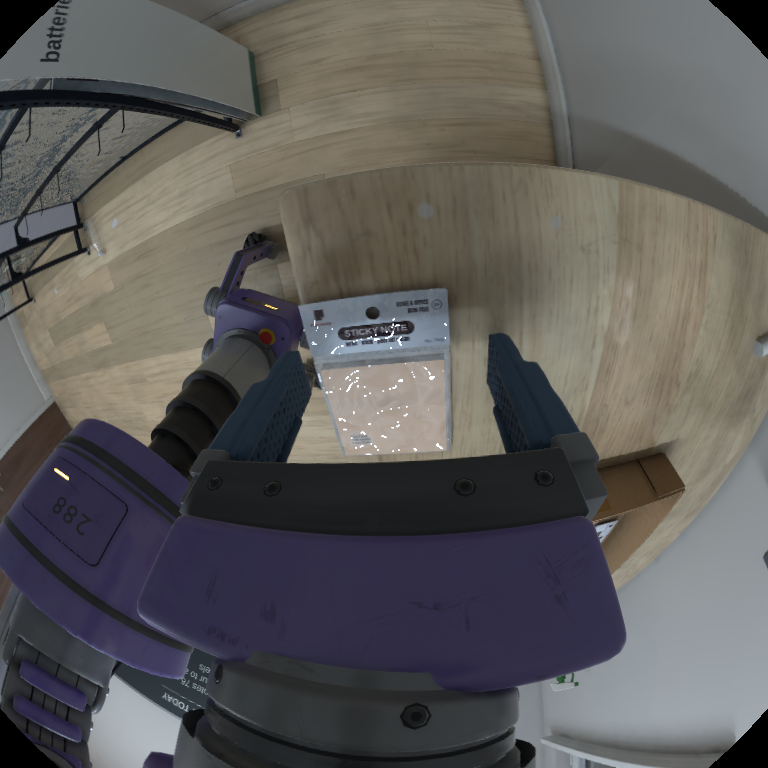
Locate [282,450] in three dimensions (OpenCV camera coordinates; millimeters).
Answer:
(-43, 28, 123)

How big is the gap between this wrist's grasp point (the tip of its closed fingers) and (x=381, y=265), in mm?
55

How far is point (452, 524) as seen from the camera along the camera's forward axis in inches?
2.05

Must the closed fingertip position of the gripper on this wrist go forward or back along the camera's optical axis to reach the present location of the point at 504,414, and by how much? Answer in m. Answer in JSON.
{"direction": "back", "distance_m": 0.033}

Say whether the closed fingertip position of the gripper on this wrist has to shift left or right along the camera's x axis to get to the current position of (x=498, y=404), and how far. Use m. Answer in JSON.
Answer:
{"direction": "right", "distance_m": 0.046}

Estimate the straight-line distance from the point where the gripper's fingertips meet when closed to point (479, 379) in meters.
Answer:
0.068

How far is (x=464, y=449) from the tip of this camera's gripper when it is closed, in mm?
110

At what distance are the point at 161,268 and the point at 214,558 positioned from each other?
1442 mm

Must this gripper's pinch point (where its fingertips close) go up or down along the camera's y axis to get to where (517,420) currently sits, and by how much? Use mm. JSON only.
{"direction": "down", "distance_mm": 23}

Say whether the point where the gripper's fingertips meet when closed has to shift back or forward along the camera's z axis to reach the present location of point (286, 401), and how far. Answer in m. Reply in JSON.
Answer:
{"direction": "back", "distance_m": 0.021}

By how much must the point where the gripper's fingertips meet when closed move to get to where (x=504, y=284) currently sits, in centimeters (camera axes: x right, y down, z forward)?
(6.2, -4.6, 0.1)

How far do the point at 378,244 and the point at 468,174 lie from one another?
61 mm

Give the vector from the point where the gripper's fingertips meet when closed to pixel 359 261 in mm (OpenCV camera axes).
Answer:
(-18, -57, 1)

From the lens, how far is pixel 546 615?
33 millimetres

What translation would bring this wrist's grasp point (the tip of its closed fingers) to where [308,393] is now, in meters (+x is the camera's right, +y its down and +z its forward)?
(-0.046, 0.015, 0.006)

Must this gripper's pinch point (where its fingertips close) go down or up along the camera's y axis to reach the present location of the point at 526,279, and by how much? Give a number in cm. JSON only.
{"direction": "up", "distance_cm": 4.9}

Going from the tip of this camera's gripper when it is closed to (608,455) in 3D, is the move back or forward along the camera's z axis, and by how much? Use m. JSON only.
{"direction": "forward", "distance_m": 0.070}

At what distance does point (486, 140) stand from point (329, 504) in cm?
109.0

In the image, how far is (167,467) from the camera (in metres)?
0.310

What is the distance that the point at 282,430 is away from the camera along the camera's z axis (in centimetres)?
12.5
